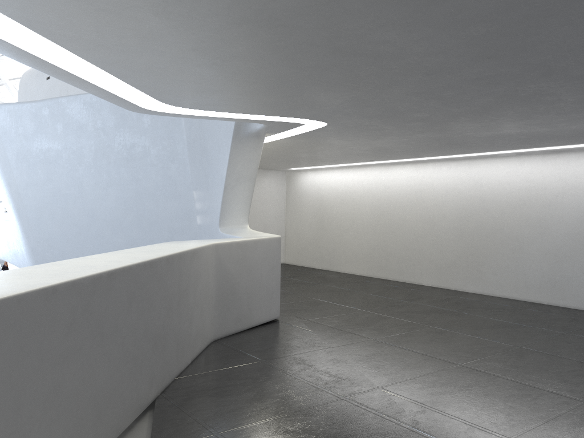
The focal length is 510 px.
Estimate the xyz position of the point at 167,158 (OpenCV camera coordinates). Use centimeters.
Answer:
(-356, -174, 1450)

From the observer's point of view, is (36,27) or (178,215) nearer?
(36,27)

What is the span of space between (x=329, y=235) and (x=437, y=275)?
16.1 feet

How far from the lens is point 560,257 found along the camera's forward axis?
1253 cm

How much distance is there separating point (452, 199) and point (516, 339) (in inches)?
251

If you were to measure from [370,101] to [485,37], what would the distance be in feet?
9.23

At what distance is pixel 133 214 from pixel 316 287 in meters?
5.85

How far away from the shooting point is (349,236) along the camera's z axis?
717 inches

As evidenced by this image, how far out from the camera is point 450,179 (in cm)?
1498

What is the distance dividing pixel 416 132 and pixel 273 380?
589 centimetres

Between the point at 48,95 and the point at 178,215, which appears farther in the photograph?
the point at 48,95

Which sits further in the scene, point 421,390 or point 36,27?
point 421,390

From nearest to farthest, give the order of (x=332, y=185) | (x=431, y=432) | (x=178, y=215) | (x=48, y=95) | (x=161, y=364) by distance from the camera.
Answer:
(x=431, y=432) < (x=161, y=364) < (x=178, y=215) < (x=332, y=185) < (x=48, y=95)

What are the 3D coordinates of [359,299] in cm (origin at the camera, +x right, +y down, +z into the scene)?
(173, 206, 1291)

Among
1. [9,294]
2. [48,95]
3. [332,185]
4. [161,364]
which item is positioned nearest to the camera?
[9,294]

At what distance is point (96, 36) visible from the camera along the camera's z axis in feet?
14.7

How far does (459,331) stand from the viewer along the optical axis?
9.67 metres

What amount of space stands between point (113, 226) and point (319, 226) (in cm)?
763

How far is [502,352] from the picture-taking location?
326 inches

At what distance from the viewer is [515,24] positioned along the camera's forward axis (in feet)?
14.4

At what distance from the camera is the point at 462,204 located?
1465cm

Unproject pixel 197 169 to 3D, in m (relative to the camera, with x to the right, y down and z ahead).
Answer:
(-2.51, -1.31, 13.46)

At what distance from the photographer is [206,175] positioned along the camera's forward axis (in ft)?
41.8
